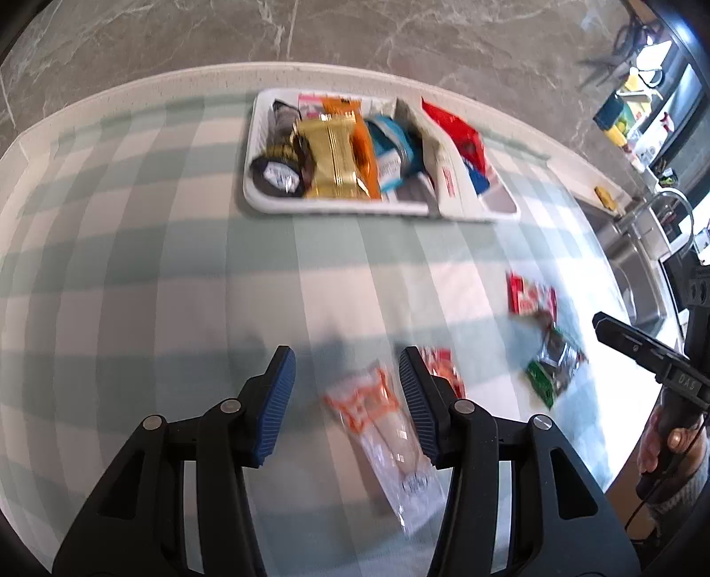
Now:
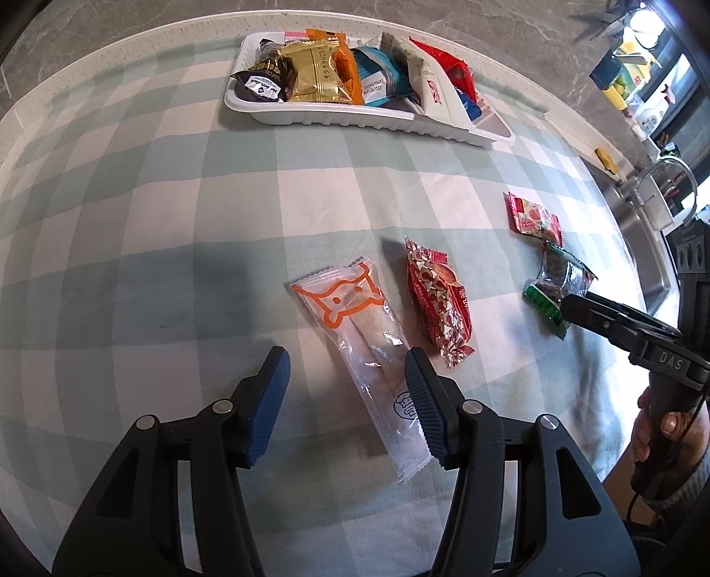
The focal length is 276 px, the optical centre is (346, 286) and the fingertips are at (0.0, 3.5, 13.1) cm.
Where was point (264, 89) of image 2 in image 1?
[283, 179]
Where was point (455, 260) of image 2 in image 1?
[456, 354]
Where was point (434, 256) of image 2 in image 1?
[439, 353]
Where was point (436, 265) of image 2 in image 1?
[441, 362]
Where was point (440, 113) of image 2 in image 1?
[453, 207]
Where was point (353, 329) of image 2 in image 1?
[372, 432]
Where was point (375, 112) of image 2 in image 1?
[391, 207]
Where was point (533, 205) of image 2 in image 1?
[532, 283]
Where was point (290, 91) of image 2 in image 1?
[308, 176]
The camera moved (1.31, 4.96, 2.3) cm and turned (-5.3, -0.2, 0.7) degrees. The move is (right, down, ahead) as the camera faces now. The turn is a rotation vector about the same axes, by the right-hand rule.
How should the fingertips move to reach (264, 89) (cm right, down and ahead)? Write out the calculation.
Same point in image 1: (283, 179)
Lens distortion: too large to triangulate
Depth ≈ 15.8 cm
Right of the camera ≈ -6.0 cm
Down from the camera ≈ -14.4 cm
From the fingertips = (right, down, depth) - fingertips = (-6.0, -14.4, 15.8) - (0.0, 3.5, 13.1) = (-6.0, -17.9, 2.7) cm
Between the fingers? no
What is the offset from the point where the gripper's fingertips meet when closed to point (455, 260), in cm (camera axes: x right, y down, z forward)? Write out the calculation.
Same point in image 1: (456, 354)
Lens distortion: too large to triangulate
Depth ≈ 17.5 cm
Right of the camera ≈ 7.3 cm
Down from the camera ≈ -1.7 cm
From the fingertips = (right, down, depth) - fingertips = (7.3, -1.7, 17.5) - (0.0, 3.5, 13.1) = (7.3, -5.2, 4.4) cm
Between the fingers? no
